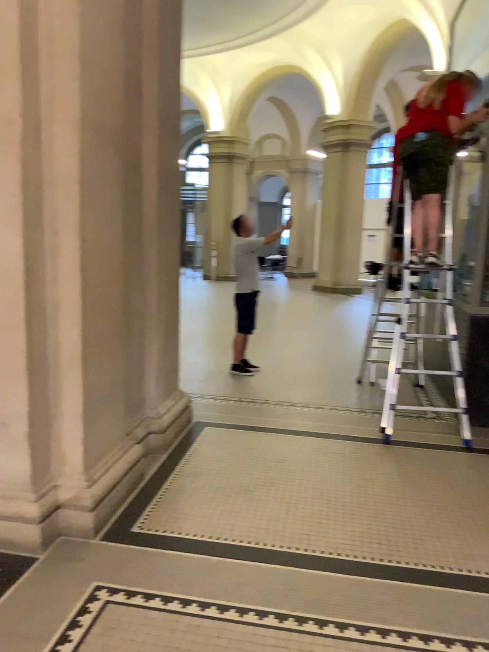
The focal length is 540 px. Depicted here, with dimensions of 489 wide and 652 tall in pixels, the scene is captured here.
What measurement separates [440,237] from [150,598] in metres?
3.45

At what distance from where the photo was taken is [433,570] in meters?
2.43

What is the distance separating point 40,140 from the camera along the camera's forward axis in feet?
8.04

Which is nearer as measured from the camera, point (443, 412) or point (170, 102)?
point (170, 102)

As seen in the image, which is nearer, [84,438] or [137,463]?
[84,438]

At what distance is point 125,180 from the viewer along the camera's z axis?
3254 mm

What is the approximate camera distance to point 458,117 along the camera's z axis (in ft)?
13.3

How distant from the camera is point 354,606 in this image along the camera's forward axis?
2.24 meters

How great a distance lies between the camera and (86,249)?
2627mm

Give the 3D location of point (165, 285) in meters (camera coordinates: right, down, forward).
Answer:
(-0.58, -0.28, 3.94)

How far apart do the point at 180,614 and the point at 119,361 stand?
57.7 inches

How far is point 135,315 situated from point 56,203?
1.11m

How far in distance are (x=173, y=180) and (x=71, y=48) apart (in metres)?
1.42

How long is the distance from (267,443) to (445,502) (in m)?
1.32

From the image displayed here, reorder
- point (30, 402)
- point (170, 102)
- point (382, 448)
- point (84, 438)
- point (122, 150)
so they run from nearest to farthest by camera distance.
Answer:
point (30, 402), point (84, 438), point (122, 150), point (170, 102), point (382, 448)

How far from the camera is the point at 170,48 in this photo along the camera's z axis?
367cm

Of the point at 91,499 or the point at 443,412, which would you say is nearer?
the point at 91,499

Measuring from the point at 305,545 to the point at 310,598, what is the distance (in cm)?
40

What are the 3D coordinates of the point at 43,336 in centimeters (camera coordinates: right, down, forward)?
(-96, 6, 257)

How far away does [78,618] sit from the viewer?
2.11m

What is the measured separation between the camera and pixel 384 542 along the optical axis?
2.72 m

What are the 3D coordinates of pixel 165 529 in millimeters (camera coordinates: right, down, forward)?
(-408, 1050, 2764)

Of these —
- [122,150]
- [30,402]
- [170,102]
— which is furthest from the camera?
[170,102]
